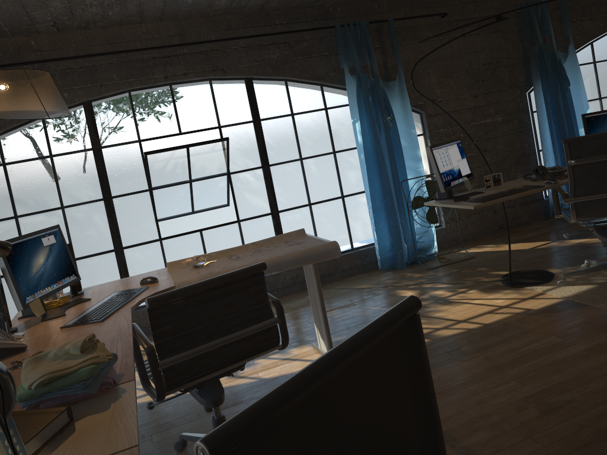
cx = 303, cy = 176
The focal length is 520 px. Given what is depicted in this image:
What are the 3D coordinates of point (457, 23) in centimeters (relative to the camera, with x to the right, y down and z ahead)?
(156, -155, 529)

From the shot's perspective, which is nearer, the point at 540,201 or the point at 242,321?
the point at 242,321

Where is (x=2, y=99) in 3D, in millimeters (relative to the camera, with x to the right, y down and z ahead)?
(-1264, -323, 2194)

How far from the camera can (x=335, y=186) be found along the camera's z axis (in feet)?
51.2

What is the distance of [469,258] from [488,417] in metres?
2.58

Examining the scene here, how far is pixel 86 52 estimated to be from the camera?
4.16 meters

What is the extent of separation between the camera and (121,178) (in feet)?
60.3

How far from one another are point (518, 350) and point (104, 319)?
2086 millimetres

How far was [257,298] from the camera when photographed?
2.12m

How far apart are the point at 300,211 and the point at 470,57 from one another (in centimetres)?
1078

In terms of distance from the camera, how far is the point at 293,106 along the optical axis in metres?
17.5

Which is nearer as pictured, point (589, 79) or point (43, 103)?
point (43, 103)

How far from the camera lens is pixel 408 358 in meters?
0.81

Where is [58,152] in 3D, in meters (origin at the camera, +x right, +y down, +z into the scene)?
(-8.67, -0.86, 18.56)

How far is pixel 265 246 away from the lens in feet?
10.3

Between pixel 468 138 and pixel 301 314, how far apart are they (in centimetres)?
257

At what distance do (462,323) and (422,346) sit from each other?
8.68 feet

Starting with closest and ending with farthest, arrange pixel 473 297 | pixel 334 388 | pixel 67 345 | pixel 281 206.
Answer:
pixel 334 388
pixel 67 345
pixel 473 297
pixel 281 206

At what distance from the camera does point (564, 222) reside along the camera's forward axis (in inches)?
211

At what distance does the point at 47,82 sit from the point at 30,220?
58.2ft

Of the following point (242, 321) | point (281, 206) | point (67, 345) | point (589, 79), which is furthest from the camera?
point (281, 206)

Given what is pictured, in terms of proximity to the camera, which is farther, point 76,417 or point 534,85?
point 534,85

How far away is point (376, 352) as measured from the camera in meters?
0.76
